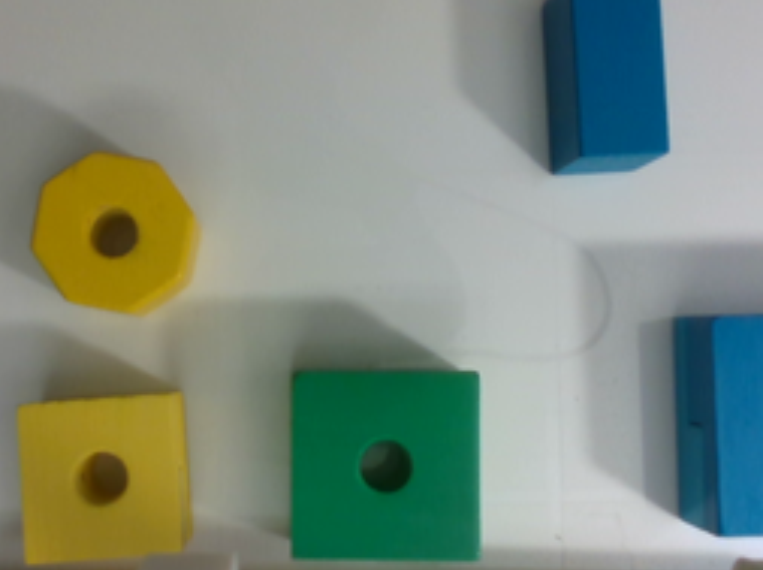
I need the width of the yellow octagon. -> ~5 cm
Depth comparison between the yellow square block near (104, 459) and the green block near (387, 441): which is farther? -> The yellow square block
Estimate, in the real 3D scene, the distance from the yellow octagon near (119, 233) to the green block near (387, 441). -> ~27 cm
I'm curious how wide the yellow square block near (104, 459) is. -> ~5 cm
